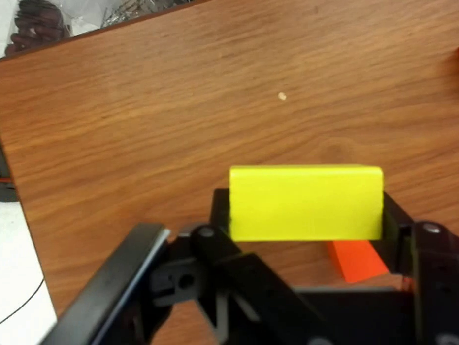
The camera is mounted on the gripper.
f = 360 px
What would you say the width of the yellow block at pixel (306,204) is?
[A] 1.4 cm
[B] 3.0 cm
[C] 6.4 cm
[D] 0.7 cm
B
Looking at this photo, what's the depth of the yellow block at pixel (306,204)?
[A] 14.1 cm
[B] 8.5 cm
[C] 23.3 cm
A
